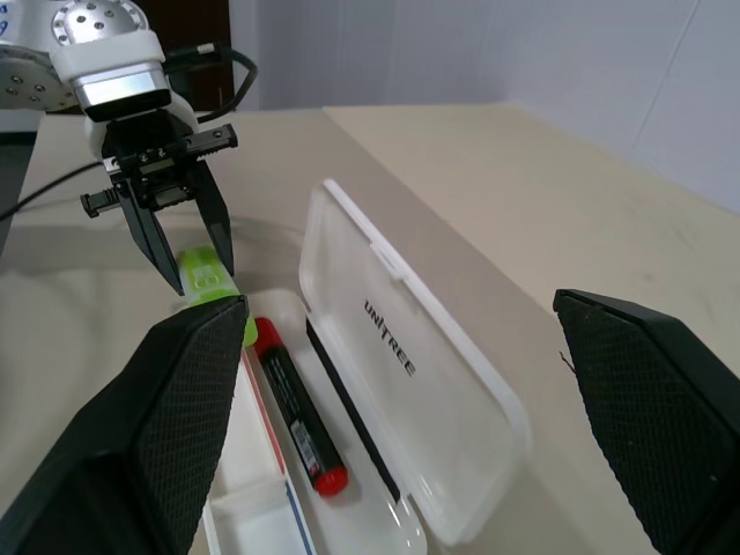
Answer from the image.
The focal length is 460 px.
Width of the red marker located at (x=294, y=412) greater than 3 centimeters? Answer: no
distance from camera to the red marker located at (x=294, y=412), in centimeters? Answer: 22.3
